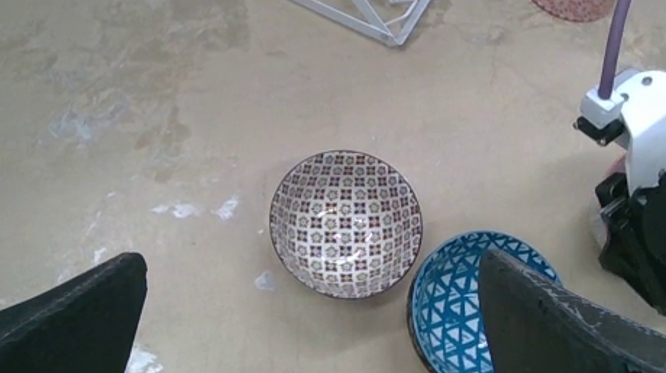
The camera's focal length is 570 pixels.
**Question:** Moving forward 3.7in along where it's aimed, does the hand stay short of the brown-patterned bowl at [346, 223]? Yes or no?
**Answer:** Yes

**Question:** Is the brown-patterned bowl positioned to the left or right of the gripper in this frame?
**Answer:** Right

